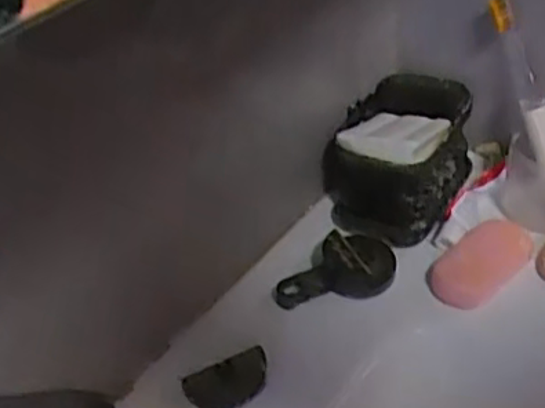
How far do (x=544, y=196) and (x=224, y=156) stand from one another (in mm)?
305

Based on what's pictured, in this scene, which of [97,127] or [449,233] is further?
[97,127]

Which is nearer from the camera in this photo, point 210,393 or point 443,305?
point 210,393

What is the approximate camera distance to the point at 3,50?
514mm

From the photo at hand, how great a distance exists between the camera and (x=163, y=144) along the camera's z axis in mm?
787

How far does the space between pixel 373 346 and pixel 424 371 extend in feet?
0.134

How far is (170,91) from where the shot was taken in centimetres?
74.0

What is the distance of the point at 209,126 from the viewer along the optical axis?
29.77 inches

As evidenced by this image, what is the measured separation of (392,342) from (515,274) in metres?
0.110

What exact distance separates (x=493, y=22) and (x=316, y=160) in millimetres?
206

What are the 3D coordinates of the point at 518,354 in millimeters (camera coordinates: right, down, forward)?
(173, 107, 545)

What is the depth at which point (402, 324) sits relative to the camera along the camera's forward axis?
0.575 meters

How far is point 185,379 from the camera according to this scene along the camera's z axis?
52.4cm

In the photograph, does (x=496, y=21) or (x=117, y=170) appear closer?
(x=496, y=21)

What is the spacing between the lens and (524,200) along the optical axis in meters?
0.646

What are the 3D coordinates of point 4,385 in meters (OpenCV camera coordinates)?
(-0.165, 0.112, 0.501)

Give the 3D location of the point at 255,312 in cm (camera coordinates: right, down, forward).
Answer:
(-1.2, 7.8, 57.1)

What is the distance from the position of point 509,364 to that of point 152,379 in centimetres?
24.6

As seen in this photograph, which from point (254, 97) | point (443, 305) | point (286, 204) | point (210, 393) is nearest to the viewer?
point (210, 393)

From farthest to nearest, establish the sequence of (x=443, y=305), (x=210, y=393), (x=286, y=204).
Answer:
(x=286, y=204) > (x=443, y=305) > (x=210, y=393)

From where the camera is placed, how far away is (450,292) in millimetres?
577

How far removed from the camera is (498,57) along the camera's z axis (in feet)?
2.094

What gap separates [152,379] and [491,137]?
370mm
